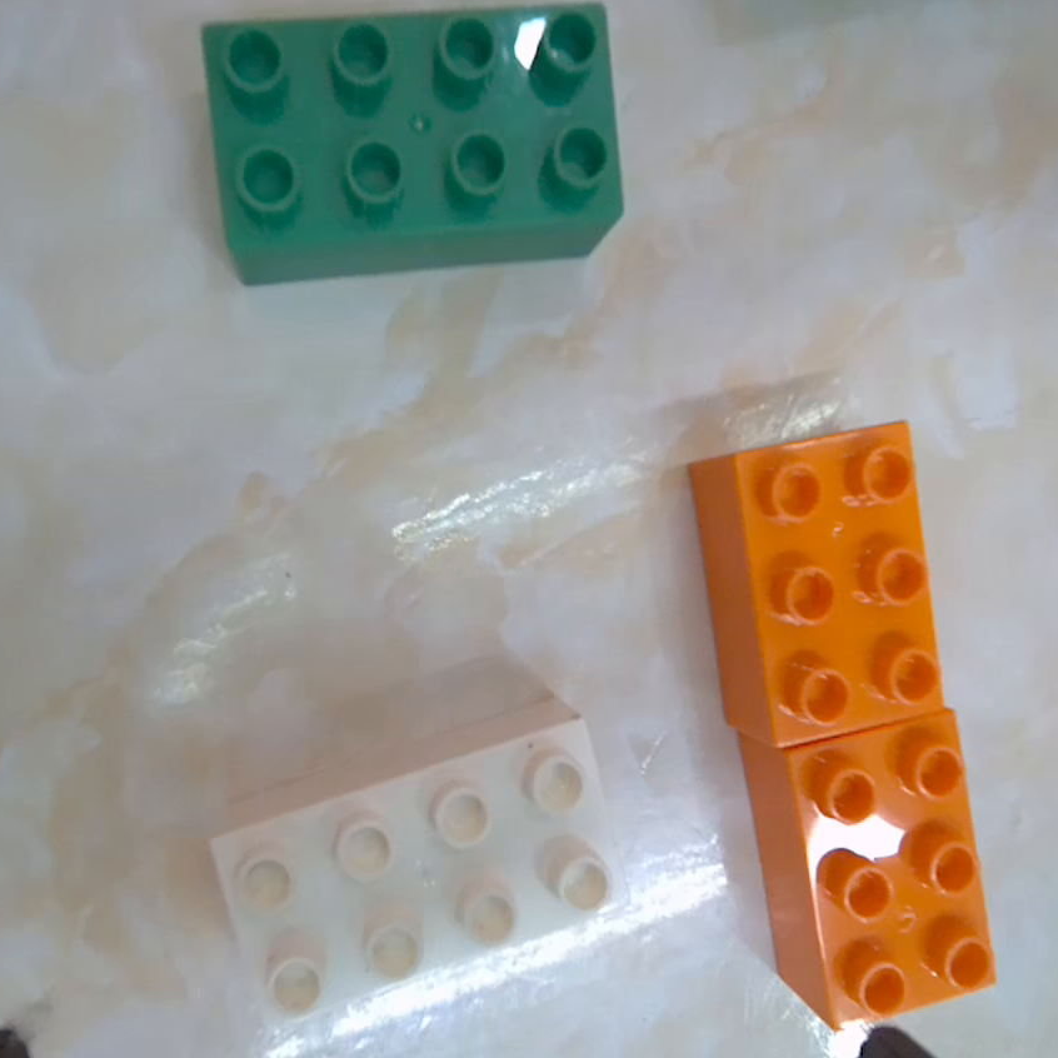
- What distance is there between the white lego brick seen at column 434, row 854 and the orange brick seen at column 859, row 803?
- Around 7.5 centimetres.
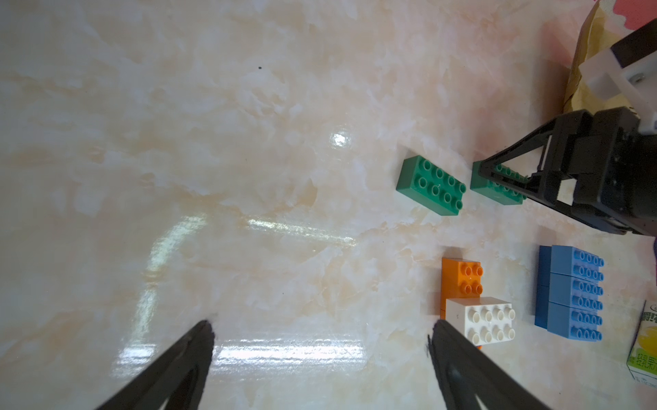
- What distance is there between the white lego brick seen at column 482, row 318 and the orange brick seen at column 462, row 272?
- Around 3.8 centimetres.
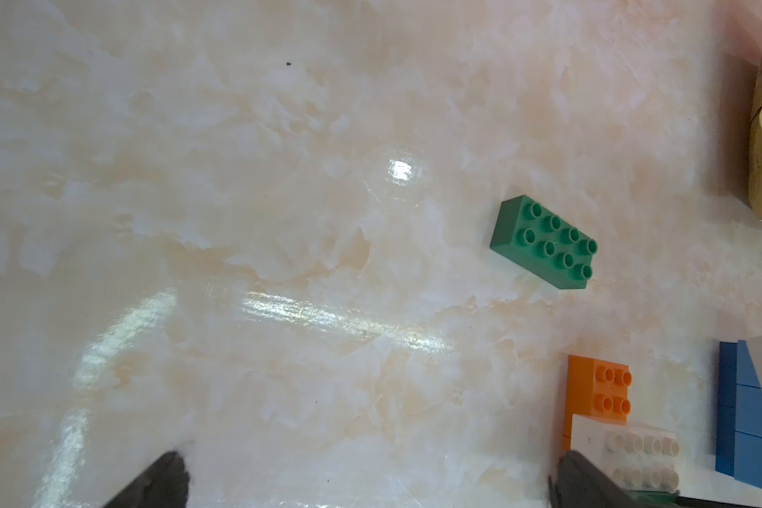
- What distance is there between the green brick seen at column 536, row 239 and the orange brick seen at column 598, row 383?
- Around 9.4 centimetres.
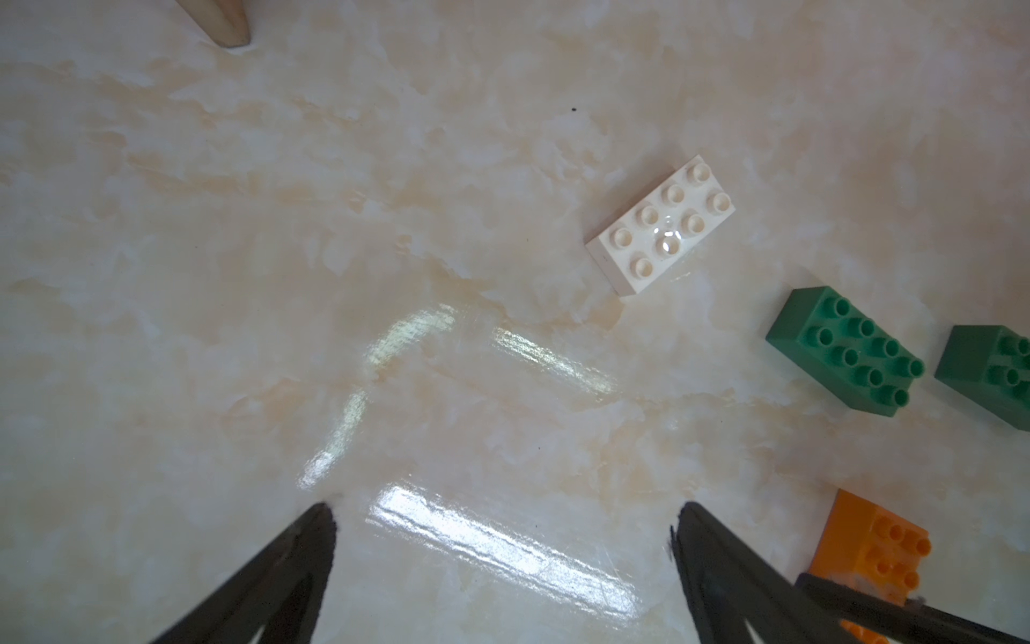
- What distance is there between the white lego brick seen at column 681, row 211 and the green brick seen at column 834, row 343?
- Around 9.9 centimetres.
